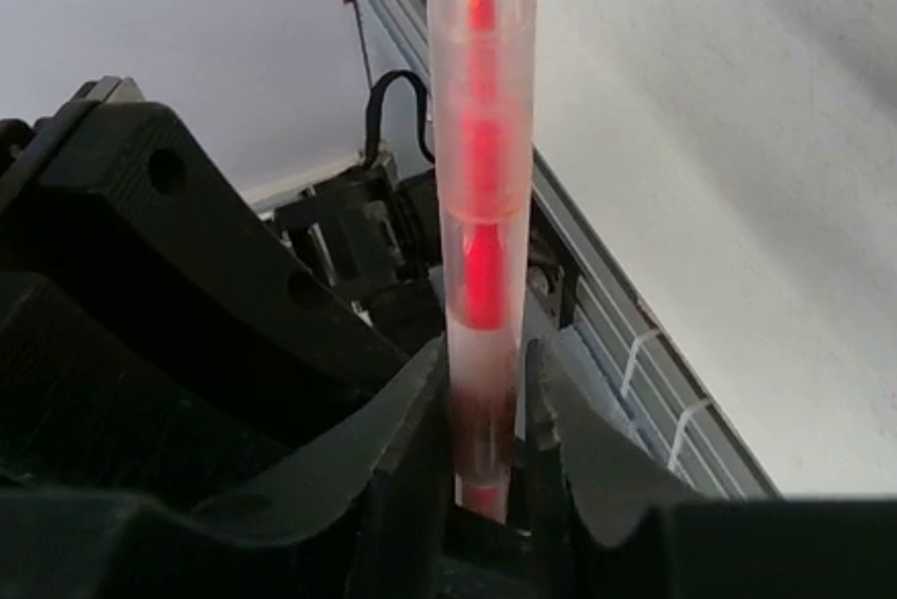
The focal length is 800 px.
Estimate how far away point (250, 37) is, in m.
0.730
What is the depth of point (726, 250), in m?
0.307
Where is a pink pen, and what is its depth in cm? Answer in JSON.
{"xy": [481, 3], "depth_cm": 9.7}
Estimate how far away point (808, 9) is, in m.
0.220
